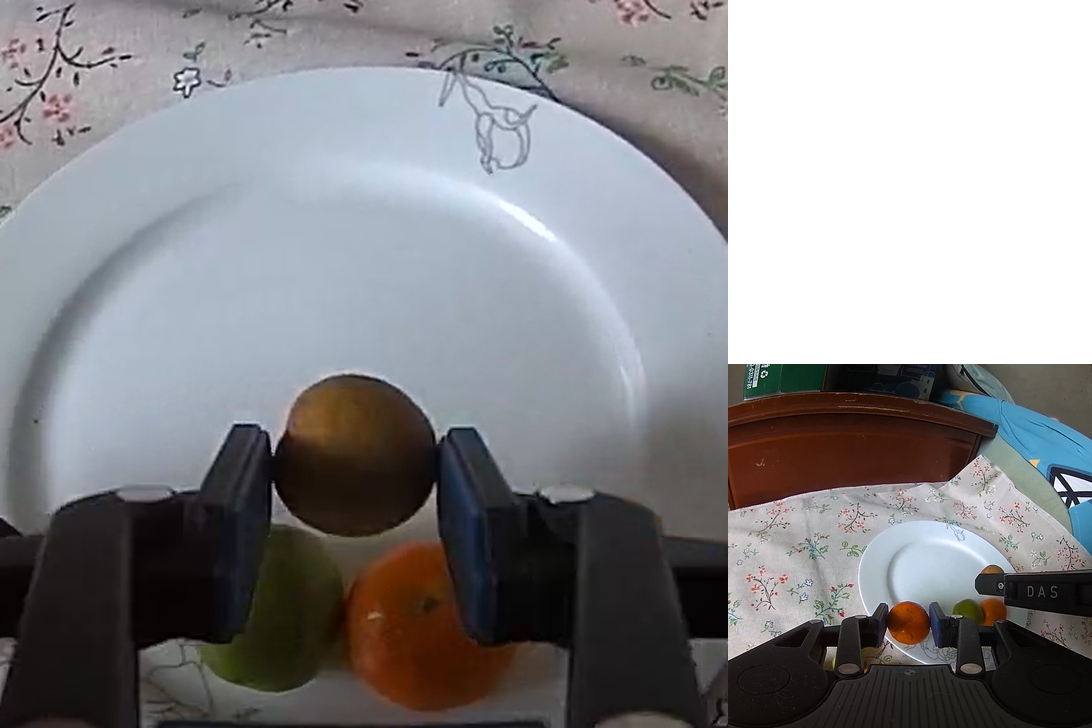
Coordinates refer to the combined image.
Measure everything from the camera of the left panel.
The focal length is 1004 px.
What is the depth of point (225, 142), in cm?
27.2
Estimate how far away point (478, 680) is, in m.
0.17
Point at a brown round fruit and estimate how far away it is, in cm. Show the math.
Pixel: (360, 452)
Edges: (355, 374), (355, 537)
Apparent size = 537 − 374 = 163 px
Actual size ≈ 2.4 cm
Distance from the camera = focal length × actual size ÷ apparent size = 1004 × 2.4 ÷ 163 = 14.8 cm
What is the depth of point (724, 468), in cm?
19.3
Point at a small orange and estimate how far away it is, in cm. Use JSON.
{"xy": [423, 623], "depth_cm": 16.8}
